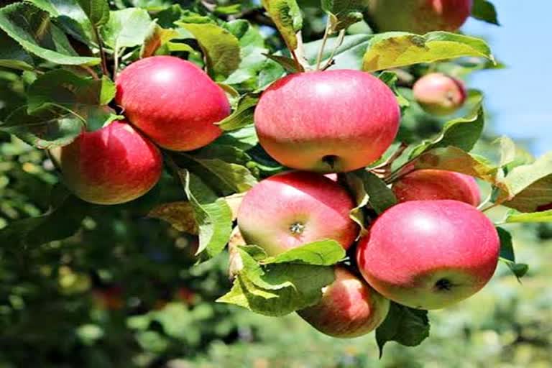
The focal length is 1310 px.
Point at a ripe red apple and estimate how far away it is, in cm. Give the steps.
Pixel: (328, 120)
Edges: (256, 123), (399, 117)
Apparent size = sqrt((399 - 256)**2 + (123 - 117)**2) = 143 px
Physical size ~ 7.4 cm
Distance = focal length * physical size / apparent size = 1310 * 7.4 / 143 = 67.8 cm
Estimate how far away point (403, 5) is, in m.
0.89
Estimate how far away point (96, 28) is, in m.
0.74
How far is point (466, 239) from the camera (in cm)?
66.7
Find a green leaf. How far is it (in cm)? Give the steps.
Pixel: (420, 49)
Edges: (365, 53), (486, 44)
Apparent size = sqrt((486 - 365)**2 + (53 - 44)**2) = 121 px
Physical size ~ 6.4 cm
Distance = focal length * physical size / apparent size = 1310 * 6.4 / 121 = 69.3 cm
